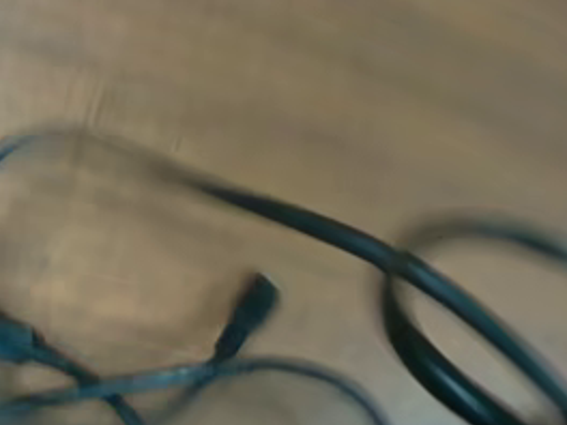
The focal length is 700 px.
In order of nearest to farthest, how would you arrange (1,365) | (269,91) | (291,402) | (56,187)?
(1,365) → (56,187) → (291,402) → (269,91)

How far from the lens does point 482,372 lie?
0.339 meters

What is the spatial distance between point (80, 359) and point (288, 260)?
9.9 centimetres

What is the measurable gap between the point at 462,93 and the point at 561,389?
16.2 centimetres

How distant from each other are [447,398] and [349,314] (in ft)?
0.214

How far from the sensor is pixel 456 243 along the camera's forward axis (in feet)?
1.140

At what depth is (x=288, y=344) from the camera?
30.3cm

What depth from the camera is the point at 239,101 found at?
0.315m

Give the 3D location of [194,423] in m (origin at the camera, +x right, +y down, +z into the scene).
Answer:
(-0.037, 0.087, 0.281)

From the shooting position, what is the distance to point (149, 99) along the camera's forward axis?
11.76 inches

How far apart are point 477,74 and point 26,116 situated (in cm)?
22.8

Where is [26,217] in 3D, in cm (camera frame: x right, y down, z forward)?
(-10.1, 0.2, 27.1)

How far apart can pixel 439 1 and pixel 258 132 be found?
130 mm

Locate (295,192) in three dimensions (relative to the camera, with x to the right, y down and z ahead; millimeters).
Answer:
(5, -9, 318)

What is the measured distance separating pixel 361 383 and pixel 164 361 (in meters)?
0.092

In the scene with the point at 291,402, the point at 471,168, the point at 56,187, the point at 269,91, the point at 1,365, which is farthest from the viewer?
the point at 471,168

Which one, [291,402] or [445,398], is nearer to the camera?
[291,402]

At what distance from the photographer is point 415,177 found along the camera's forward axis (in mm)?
345

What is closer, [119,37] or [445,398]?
[119,37]

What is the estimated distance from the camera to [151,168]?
0.964ft

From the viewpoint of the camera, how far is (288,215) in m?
0.314

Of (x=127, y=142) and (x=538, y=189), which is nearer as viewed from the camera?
(x=127, y=142)

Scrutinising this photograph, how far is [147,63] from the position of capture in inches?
11.86
